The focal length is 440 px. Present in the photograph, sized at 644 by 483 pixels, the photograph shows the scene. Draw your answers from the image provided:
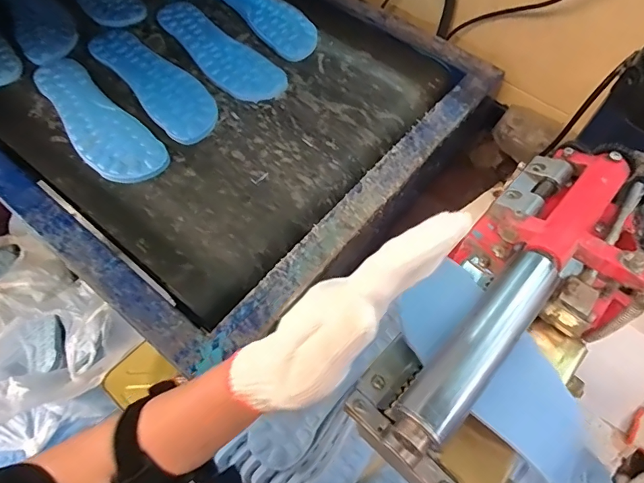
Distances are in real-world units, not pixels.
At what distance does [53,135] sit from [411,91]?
488 millimetres

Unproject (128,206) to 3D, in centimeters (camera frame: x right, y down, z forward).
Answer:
(-22.8, -4.2, 53.4)

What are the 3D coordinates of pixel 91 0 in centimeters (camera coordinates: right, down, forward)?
(-37.1, -38.9, 73.1)

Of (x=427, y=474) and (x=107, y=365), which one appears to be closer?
(x=427, y=474)

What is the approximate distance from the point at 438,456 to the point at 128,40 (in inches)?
27.00

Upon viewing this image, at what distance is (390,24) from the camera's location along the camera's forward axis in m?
0.70

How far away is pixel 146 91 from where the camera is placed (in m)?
0.62

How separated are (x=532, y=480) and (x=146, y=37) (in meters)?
0.78

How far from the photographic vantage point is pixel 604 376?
0.55 m

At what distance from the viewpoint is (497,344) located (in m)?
0.29

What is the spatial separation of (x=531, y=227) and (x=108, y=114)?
21.22 inches

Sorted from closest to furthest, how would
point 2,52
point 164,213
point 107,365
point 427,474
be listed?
point 427,474
point 164,213
point 2,52
point 107,365

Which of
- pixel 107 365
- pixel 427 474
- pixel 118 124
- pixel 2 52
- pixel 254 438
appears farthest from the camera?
pixel 107 365

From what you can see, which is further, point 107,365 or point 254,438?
point 107,365

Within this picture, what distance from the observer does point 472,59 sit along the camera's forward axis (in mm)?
668

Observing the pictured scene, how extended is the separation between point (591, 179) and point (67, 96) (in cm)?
63.8

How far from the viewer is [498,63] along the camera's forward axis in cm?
65.9

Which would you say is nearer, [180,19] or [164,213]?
[164,213]

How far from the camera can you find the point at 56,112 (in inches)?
23.75

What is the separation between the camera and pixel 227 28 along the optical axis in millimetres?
708

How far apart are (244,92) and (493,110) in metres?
0.41

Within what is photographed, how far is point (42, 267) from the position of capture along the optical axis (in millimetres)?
1031

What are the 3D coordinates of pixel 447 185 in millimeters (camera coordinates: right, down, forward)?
(194, -87, 668)
